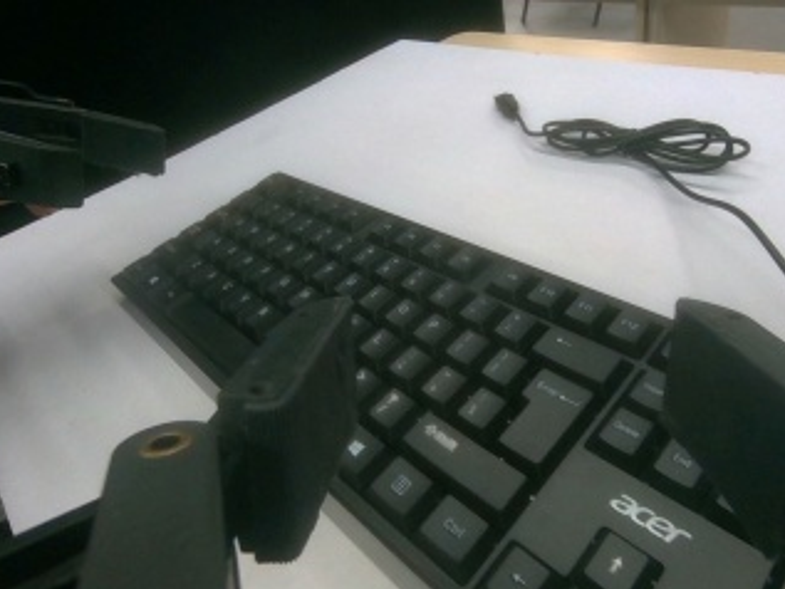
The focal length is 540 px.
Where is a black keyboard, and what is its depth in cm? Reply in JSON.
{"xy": [518, 478], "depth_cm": 16.9}
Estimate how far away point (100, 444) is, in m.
0.24
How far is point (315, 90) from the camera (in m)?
0.55
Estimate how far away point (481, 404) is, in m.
0.19
